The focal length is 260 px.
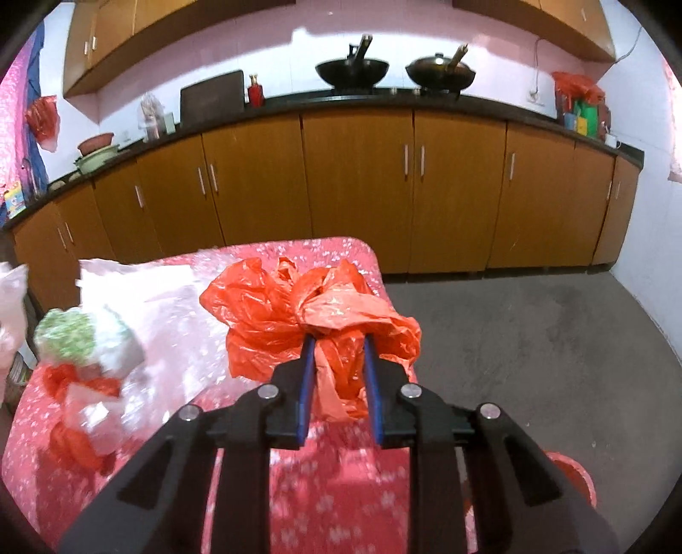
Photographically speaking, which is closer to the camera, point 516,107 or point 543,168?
point 543,168

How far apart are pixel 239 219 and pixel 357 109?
2.012 feet

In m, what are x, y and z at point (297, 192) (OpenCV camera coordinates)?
(-0.155, -0.312, 0.916)

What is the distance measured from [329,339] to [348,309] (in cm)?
1.6

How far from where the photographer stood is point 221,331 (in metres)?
0.19

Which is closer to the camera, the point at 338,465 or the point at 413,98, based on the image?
the point at 338,465

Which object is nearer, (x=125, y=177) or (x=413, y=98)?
(x=413, y=98)

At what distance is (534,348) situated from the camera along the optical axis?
758 mm

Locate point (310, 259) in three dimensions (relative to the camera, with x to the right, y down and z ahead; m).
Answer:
(-0.042, -0.026, 0.369)

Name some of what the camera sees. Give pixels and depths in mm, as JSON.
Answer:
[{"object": "floral cloth", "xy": [324, 482], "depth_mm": 136}]

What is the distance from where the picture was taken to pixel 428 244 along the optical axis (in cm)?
102.4

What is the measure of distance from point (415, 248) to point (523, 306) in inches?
22.39

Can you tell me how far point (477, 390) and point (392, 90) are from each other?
113.0 cm

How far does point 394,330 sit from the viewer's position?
11.6 cm

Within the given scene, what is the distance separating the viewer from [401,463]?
5.66 inches

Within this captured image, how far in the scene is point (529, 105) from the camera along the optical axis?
103.8cm

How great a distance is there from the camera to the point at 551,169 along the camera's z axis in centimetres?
77.5

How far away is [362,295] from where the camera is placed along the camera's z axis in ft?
0.39
